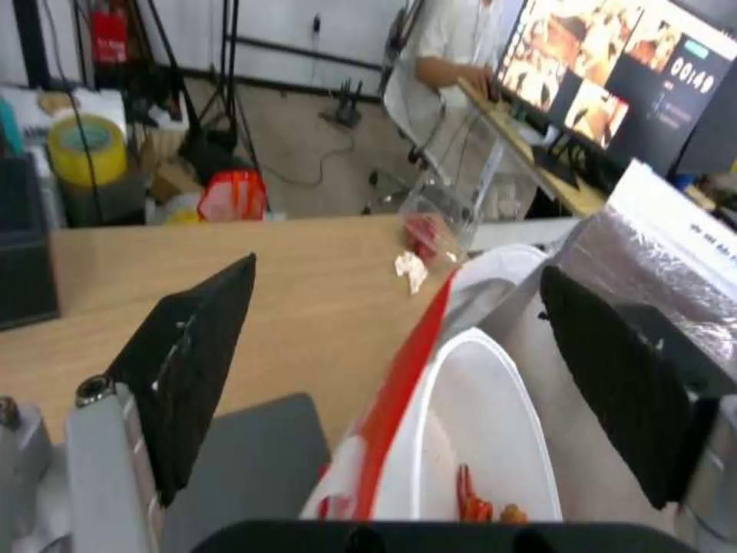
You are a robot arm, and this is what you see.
Q1. Which is nearest the camera out of the monitor at (614, 77) and the point at (338, 131)?
A1. the monitor at (614, 77)

Q2. Find the distance between the point at (312, 109) and the camera. Report lengths in metres.
A2. 2.9 m

Q3. As seen in the photo, which lies farther from the camera: the point at (221, 120) or the point at (467, 42)?
A3. the point at (221, 120)

Q4. Would you say the point at (424, 202) sits under 1.9 m away from the camera?
A4. yes

Q5. the depth at the point at (233, 491), in metres?
A5. 0.4 m

Q6. Kindly provide the distance between the monitor at (614, 77) and the point at (674, 452). Report lengths in metres.
A6. 1.4 m

Q7. I need the actual distance from the point at (312, 109) to the point at (221, 120), not the on-screen one. Report lengths in metres.
A7. 0.9 m

Q8. How long would a straight line from the point at (338, 131) to the point at (467, 42) be, in metres?
A8. 1.2 m

